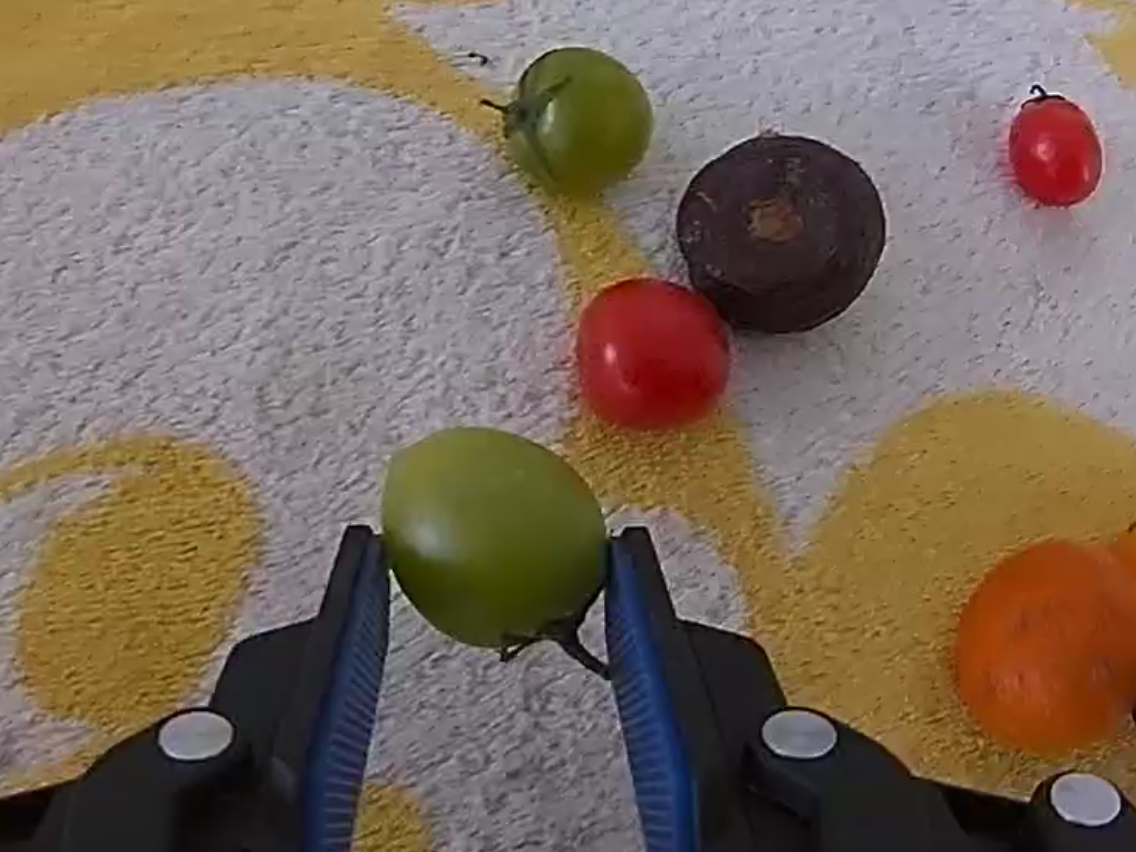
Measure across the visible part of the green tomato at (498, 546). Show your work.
Actual span: about 3.0 cm
Edge pixels: (443, 429), (543, 639)
Span in the image = sqrt((543 - 443)^2 + (639 - 429)^2) = 233 px
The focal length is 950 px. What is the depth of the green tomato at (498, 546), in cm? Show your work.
Distance from the camera = focal length * actual span / span in the image = 950 * 3.0 / 233 = 12.2 cm
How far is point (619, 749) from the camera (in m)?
0.147
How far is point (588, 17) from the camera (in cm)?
22.0
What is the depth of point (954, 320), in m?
0.194
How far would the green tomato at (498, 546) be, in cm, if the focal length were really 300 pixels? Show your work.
Distance from the camera = focal length * actual span / span in the image = 300 * 3.0 / 233 = 3.9 cm
